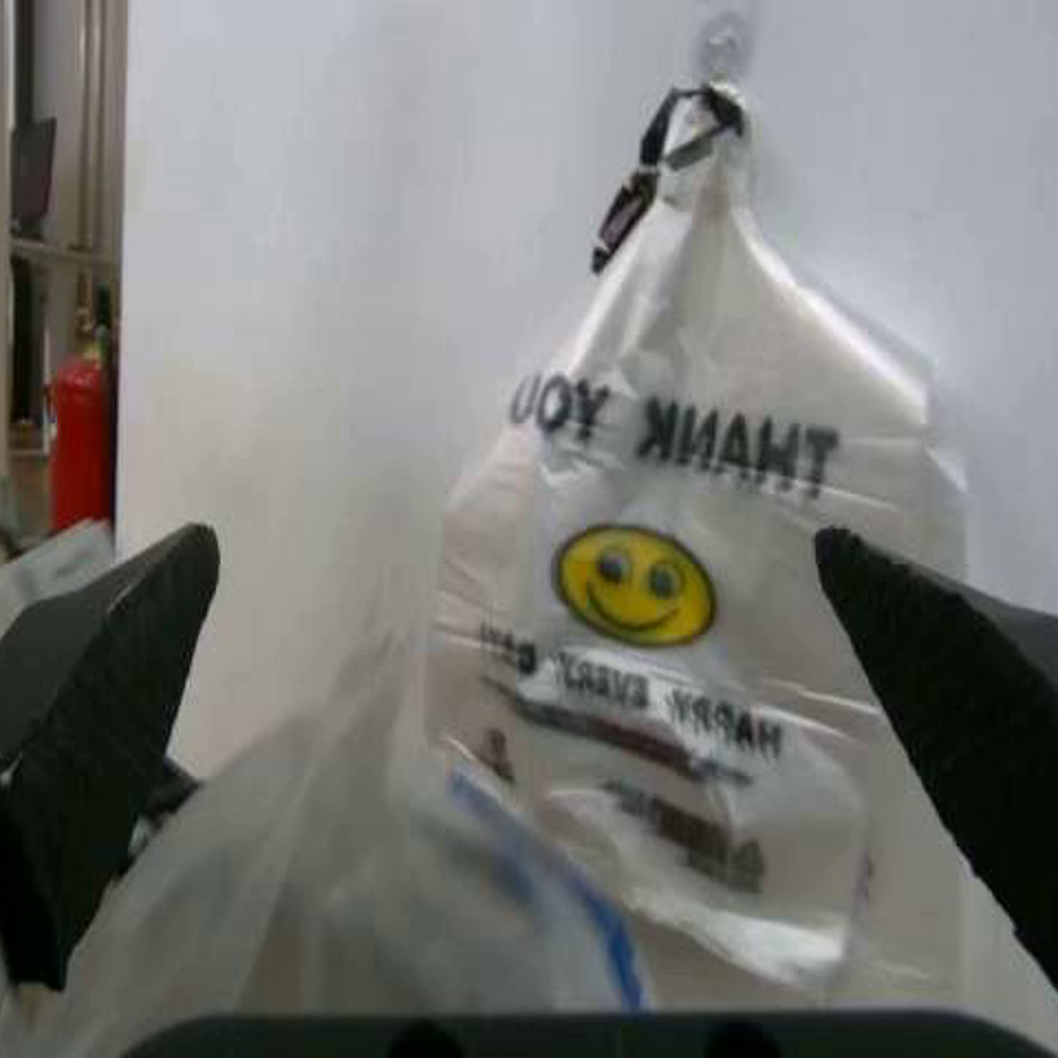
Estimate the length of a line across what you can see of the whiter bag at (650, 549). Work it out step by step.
True size: about 33.3 cm
Edge pixels: (444, 548), (960, 551)
Size in the image = sqrt((960 - 444)^2 + (551 - 548)^2) = 516 px
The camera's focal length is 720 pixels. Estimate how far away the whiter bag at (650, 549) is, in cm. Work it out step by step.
Depth = focal length * true size / size in the image = 720 * 33.3 / 516 = 46.5 cm
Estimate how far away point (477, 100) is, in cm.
59.4
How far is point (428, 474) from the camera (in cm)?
64.0
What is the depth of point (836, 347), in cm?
41.6
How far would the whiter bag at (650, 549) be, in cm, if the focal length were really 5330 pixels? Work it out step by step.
Depth = focal length * true size / size in the image = 5330 * 33.3 / 516 = 344.0 cm
